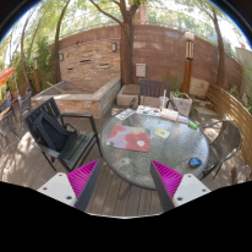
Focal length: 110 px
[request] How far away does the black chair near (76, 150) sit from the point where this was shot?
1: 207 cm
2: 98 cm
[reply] 2: 98 cm
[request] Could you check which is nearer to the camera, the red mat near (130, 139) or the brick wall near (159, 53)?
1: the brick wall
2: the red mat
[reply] 2: the red mat
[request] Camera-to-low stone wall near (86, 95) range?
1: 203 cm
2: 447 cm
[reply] 1: 203 cm
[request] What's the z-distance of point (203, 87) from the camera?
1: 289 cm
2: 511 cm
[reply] 1: 289 cm
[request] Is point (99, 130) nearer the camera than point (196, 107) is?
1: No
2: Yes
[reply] 2: Yes
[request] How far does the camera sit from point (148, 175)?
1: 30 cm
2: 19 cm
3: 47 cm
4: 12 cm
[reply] 3: 47 cm
